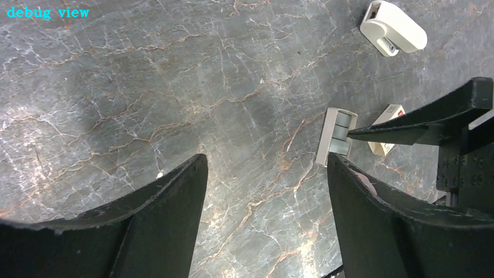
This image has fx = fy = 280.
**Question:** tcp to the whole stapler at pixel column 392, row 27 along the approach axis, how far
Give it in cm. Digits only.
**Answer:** 15.6

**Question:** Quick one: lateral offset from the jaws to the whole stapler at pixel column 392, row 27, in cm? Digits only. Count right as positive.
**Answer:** 11.9

